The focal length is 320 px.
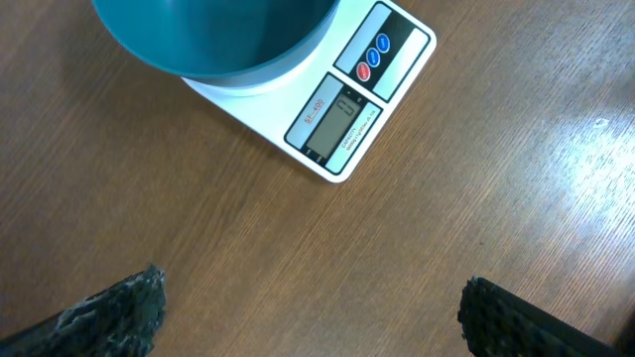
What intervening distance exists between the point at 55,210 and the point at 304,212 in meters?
0.235

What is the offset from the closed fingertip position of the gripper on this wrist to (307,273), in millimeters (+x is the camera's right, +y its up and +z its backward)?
(-9, -47, -182)

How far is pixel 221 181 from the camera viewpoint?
28.9 cm

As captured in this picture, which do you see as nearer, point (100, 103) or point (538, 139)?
point (538, 139)

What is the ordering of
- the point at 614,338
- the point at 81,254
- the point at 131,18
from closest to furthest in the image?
the point at 131,18 < the point at 614,338 < the point at 81,254

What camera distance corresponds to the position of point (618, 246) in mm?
260

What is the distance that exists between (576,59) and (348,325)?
0.982 feet

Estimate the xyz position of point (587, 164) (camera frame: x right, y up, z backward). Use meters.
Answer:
(0.225, 0.013, -0.266)

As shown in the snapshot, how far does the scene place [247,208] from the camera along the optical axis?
11.23 inches

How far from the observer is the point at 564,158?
268mm

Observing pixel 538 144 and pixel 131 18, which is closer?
pixel 131 18

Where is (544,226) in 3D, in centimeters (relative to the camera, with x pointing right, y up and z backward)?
(18.8, -3.9, -26.6)

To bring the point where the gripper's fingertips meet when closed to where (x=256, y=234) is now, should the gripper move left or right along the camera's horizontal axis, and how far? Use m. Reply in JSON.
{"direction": "left", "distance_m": 0.053}

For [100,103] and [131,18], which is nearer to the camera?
[131,18]

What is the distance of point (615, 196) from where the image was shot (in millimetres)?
263

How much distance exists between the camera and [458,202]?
272 millimetres

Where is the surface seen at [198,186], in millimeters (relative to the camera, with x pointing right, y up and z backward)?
(-108, -7, -290)

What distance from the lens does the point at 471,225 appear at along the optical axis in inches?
10.63

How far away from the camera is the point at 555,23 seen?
0.276 meters

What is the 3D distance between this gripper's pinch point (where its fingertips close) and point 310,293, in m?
0.192

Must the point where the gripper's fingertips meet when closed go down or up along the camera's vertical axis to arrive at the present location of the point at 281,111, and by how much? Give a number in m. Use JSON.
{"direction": "up", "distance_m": 0.090}

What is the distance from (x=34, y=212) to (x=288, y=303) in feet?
0.836

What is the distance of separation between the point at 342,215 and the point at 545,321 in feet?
0.697

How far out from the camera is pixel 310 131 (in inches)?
10.47

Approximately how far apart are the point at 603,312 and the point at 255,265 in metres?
0.288

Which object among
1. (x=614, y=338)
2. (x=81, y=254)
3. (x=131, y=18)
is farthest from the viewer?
(x=81, y=254)

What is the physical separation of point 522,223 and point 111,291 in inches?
11.47
